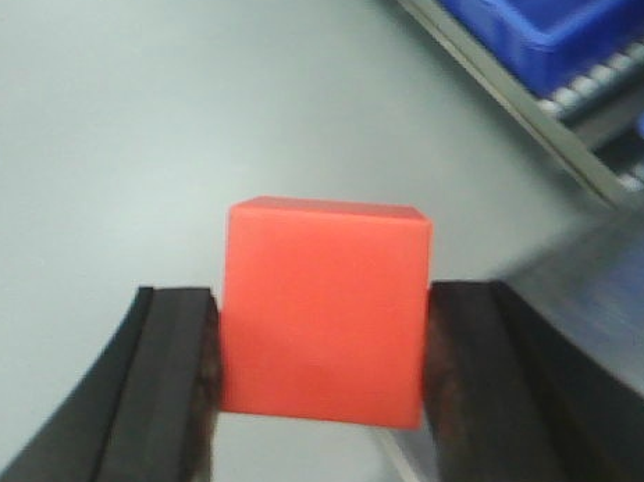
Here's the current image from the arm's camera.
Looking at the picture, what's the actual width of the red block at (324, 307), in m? 0.033
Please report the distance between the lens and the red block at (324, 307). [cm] 11.3
